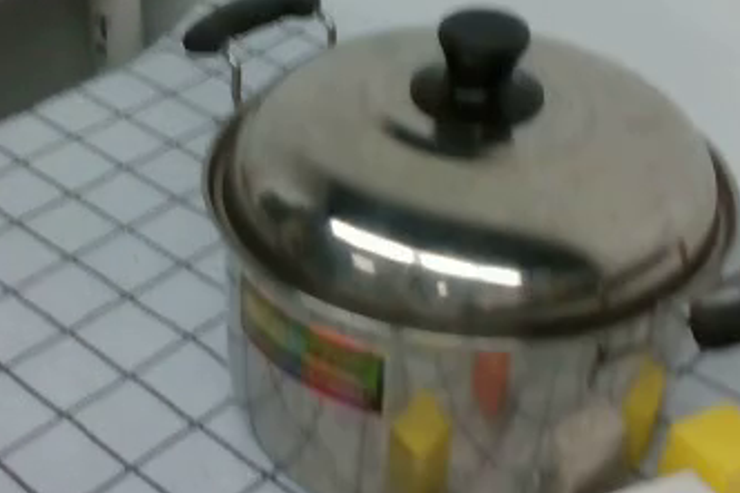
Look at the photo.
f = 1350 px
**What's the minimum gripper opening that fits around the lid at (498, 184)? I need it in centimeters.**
18.9 cm

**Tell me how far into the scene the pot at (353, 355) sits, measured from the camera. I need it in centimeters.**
50.5 cm

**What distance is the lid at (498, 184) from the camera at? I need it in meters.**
0.501 m

